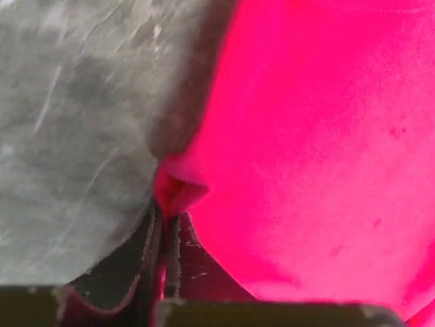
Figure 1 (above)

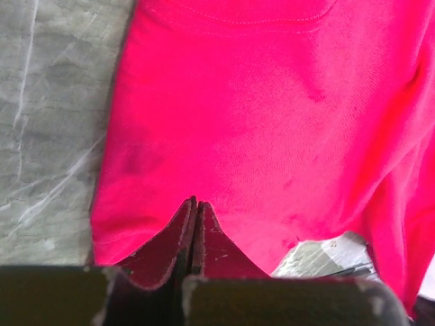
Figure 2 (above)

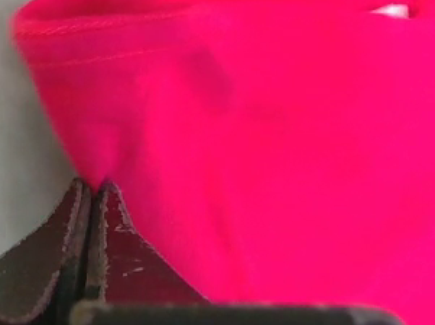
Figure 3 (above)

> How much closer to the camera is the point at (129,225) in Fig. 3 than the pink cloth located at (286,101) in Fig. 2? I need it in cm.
8.5
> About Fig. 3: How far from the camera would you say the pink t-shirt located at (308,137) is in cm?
19.6
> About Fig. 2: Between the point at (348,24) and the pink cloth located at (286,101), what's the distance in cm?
5.0
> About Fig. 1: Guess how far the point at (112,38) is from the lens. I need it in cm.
10.8
